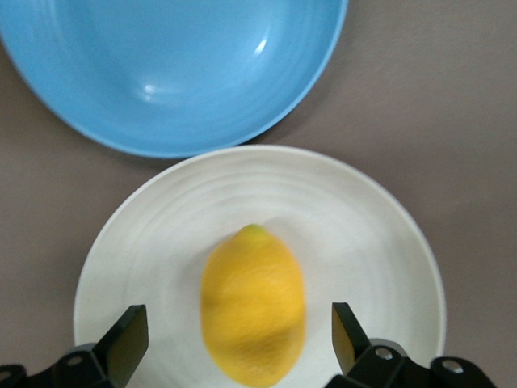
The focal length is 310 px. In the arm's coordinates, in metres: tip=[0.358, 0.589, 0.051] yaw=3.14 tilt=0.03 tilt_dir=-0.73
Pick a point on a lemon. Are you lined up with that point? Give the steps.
Lemon: at (252, 303)
Spot straight below the gripper: (241, 301)
Offset right in the image: about 0.006 m
Offset up in the image: about -0.001 m
Image right, in the arm's axes = (cos(yaw), sin(yaw)) = (cos(3.14), sin(3.14)) = (-1.000, 0.002)
Image up, in the arm's axes = (-sin(yaw), cos(yaw)) = (-0.002, -1.000)
Move = offset right * image right + offset up * image up = 0.006 * (-1.000, 0.002) + (-0.001) * (-0.002, -1.000) = (-0.006, 0.001) m
Target = tip + move = (0.358, 0.589) + (-0.006, 0.001) = (0.352, 0.590) m
Length of the move = sqrt((-0.006)^2 + 0.001^2) = 0.006 m
Lined up (within 0.02 m)? 0.006 < 0.02, so yes
